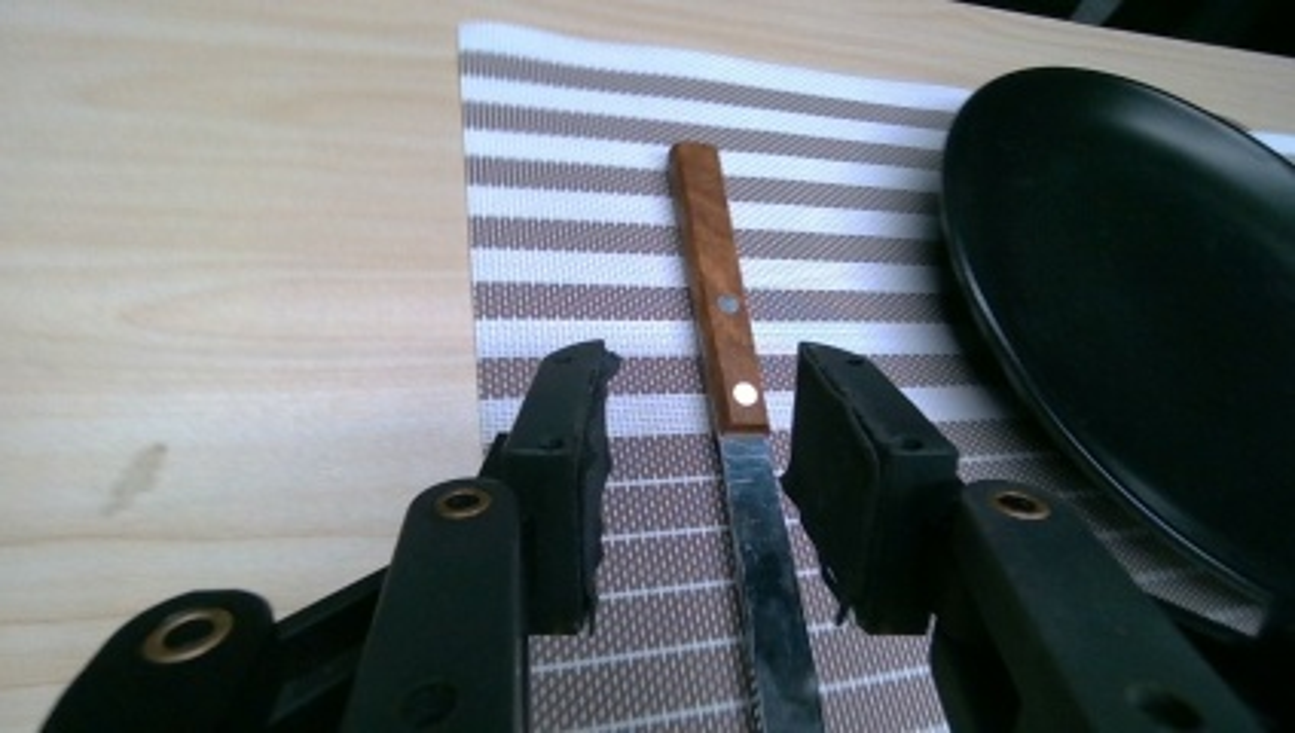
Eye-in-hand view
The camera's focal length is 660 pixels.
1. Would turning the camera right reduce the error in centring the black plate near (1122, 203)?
Yes.
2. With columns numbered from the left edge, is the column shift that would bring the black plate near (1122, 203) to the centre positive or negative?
Negative.
